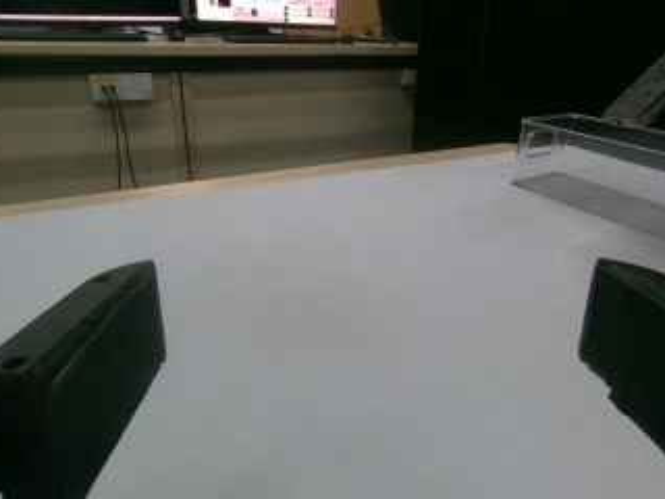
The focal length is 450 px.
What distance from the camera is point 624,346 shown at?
83 millimetres

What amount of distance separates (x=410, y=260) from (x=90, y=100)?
4.251 feet

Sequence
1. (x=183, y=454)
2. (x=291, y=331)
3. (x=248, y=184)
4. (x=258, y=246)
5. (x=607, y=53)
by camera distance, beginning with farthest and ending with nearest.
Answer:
1. (x=607, y=53)
2. (x=248, y=184)
3. (x=258, y=246)
4. (x=291, y=331)
5. (x=183, y=454)

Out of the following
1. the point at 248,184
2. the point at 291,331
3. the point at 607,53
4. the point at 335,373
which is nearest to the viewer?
the point at 335,373

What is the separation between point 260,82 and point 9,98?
0.74 metres

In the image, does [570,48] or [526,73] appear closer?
[570,48]

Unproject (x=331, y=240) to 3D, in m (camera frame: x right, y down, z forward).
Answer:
(-0.001, -0.008, 0.374)

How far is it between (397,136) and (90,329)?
199.7cm

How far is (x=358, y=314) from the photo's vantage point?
0.28m

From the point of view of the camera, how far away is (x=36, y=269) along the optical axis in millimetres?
310

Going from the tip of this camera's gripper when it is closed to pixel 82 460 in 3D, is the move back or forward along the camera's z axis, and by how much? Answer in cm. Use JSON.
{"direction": "back", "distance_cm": 5.0}

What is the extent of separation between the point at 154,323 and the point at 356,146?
1.86 meters

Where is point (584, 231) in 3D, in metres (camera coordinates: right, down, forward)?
(0.230, -0.016, 0.413)

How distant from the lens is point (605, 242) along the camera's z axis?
394mm

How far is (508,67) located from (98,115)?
125.0 cm

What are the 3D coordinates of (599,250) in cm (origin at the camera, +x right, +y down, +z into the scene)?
(22.4, 0.1, 38.0)

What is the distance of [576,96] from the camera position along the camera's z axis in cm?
121.0

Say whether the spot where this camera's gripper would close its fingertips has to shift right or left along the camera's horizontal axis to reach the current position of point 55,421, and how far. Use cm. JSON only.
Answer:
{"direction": "left", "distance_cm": 4.4}

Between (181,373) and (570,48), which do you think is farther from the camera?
(570,48)

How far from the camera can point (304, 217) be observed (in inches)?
16.06

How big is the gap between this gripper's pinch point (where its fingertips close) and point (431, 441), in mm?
122

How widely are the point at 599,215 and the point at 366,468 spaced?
378mm

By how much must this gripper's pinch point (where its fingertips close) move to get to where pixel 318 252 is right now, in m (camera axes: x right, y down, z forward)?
(-0.019, -0.005, 0.240)

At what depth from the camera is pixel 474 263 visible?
0.35 m

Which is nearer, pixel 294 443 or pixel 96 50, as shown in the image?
pixel 294 443

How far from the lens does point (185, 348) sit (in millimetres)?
248

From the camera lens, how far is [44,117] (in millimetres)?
1257
